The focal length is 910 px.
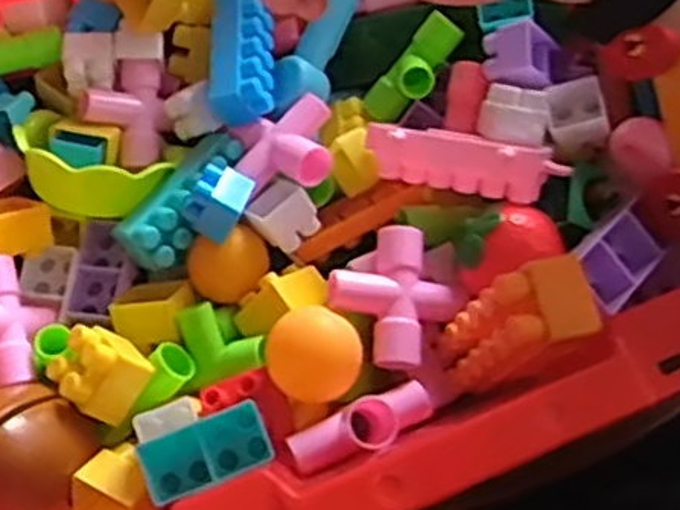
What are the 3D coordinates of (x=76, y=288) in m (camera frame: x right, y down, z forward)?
(-0.122, 0.016, 0.416)

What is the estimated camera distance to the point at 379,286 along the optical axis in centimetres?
37.1

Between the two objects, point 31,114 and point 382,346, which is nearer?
point 382,346

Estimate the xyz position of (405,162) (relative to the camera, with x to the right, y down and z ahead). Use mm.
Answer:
(28, -40, 393)

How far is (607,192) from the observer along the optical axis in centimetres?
40.4

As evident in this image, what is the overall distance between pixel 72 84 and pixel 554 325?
0.254 m

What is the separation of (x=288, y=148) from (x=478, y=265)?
10.0 cm

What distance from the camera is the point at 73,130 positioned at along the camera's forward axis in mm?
414

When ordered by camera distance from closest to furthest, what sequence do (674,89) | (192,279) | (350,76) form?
(674,89) < (192,279) < (350,76)

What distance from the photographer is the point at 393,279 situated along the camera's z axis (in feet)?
1.225

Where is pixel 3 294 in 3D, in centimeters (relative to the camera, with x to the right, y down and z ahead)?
(-14.4, 1.7, 38.3)

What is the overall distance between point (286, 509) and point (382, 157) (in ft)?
0.555

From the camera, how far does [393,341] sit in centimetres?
37.1

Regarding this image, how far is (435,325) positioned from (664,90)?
13.1 centimetres

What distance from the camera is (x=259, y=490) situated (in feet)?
0.932

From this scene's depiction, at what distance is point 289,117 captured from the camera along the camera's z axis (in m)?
0.424

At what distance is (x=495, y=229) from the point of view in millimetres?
365

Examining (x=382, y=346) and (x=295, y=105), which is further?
(x=295, y=105)

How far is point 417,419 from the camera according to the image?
362 mm

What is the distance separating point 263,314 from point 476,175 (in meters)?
0.107

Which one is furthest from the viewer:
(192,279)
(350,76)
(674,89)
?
(350,76)

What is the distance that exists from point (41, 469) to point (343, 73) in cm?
23.5
